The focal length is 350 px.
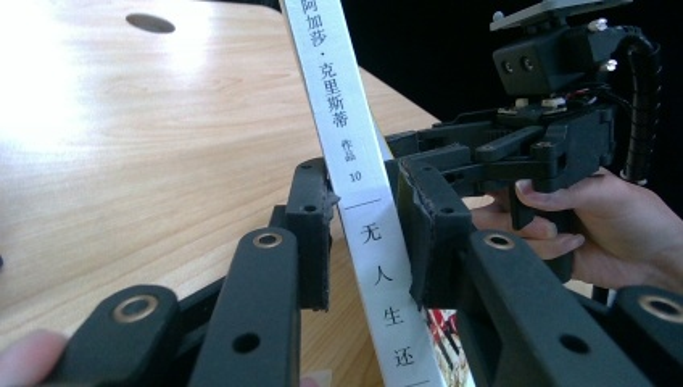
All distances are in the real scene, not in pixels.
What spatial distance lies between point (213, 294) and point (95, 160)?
8.08 inches

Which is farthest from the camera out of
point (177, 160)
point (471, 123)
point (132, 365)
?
point (177, 160)

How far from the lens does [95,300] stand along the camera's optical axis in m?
0.16

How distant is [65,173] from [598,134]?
0.29m

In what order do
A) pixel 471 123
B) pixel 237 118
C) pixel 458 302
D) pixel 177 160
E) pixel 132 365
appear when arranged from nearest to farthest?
pixel 132 365, pixel 458 302, pixel 471 123, pixel 177 160, pixel 237 118

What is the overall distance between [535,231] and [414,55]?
3.407ft

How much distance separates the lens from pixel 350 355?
0.615 feet

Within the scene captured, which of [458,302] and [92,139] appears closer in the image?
[458,302]

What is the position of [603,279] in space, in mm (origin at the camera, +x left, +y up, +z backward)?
(-163, -54, -216)

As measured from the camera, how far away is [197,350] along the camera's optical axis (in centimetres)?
6.1

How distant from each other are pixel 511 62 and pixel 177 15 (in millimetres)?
416

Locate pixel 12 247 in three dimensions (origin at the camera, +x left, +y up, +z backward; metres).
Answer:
(0.157, -0.026, -0.166)

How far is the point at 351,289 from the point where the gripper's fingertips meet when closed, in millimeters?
120

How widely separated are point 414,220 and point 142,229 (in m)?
0.17

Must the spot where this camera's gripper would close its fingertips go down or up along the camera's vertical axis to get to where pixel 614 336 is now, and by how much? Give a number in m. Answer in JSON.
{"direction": "down", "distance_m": 0.017}

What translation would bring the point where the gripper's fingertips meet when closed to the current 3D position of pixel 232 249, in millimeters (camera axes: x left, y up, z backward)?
(75, -26, -96)

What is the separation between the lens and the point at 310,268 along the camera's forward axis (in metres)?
0.09

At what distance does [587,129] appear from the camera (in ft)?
0.54

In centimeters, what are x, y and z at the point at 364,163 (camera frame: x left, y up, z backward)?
(-0.6, 0.8, -9.5)

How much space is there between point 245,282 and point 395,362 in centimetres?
5.0

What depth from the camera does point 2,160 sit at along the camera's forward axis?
199 mm

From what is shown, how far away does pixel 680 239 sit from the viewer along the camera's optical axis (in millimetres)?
190

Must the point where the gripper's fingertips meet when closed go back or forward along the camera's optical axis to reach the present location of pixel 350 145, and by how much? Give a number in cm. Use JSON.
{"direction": "back", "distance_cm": 2.0}

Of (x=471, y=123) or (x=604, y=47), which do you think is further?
(x=471, y=123)

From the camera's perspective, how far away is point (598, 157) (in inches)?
6.63

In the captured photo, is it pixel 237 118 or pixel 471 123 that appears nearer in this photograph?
pixel 471 123

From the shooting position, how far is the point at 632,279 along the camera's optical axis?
0.21 metres
